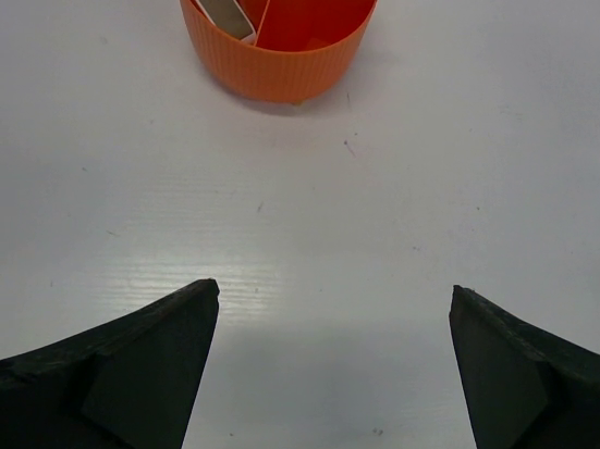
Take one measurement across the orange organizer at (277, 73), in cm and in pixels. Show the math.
Physical span ≈ 12.7 cm
Edges: (192, 42), (359, 42)
Span in pixels = 359 − 192 = 167 px
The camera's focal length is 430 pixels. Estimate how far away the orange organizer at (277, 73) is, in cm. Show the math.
Depth = focal length × physical span / span in pixels = 430 × 12.7 / 167 = 32.7 cm
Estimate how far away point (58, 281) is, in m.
0.320
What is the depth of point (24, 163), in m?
0.328
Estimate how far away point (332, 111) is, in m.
0.395
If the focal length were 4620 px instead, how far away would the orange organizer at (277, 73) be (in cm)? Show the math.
Depth = focal length × physical span / span in pixels = 4620 × 12.7 / 167 = 351.3 cm
